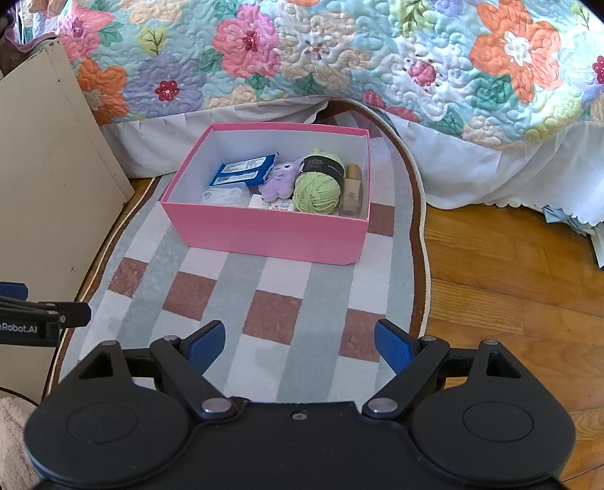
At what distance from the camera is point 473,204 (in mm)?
480

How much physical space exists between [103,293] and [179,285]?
157 mm

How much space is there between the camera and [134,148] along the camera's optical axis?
488 millimetres

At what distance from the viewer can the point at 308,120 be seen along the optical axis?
1.648 ft

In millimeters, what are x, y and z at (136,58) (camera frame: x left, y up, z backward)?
(290, 363, -342)

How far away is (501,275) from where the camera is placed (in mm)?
399

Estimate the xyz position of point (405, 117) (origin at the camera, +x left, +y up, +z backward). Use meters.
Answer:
(-0.170, 0.227, -0.378)

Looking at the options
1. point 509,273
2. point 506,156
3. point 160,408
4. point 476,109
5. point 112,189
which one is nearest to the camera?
point 160,408

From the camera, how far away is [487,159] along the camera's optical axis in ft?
1.14

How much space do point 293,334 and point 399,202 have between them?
292 mm

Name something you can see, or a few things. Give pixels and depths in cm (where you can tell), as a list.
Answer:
- small white card (272, 204)
- floral quilt (339, 56): 32.7 cm
- clear plastic case (226, 196)
- beige bottle (350, 188): 44.5 cm
- blue packet (245, 170): 48.1 cm
- purple plush toy (281, 183): 44.1 cm

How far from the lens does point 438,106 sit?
0.33 metres

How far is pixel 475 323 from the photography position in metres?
0.36

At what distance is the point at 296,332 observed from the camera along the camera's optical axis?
1.201 ft

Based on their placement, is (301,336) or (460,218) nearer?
(301,336)

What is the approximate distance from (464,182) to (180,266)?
489mm

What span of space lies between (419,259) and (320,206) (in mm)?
177

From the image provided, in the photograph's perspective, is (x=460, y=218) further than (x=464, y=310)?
Yes
